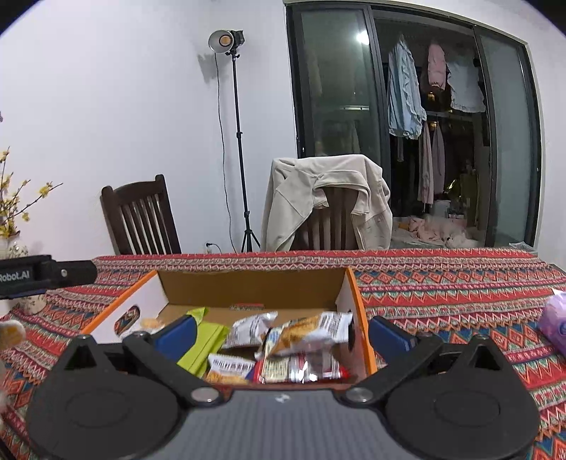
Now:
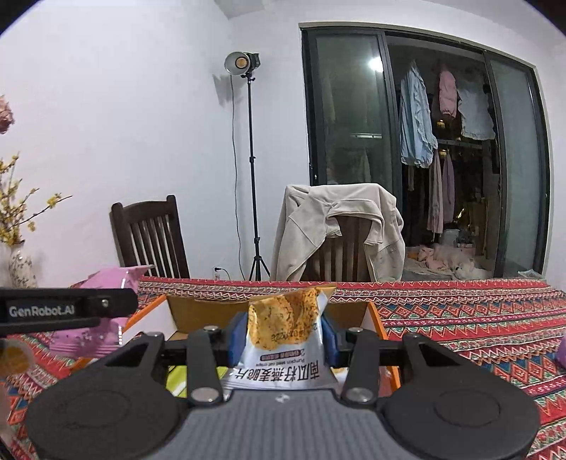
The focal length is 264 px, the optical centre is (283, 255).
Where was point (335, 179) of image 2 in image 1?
[323, 152]
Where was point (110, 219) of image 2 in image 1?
[101, 203]
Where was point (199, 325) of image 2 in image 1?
[189, 296]
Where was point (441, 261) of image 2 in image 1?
[432, 232]
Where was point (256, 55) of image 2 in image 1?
[240, 32]
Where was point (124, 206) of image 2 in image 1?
[114, 189]
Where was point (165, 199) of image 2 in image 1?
[153, 179]
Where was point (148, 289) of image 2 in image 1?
[141, 267]
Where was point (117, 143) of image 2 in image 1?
[104, 128]
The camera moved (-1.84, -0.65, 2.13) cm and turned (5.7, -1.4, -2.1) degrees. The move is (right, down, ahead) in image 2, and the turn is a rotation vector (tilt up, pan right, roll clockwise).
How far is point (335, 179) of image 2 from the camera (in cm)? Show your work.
In image 1: (323, 152)
Lens distortion: too large to triangulate
Depth by eye ≈ 191.0 cm
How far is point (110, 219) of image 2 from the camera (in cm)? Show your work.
In image 1: (101, 203)
Lens distortion: too large to triangulate
Depth by eye ≈ 78.8 cm
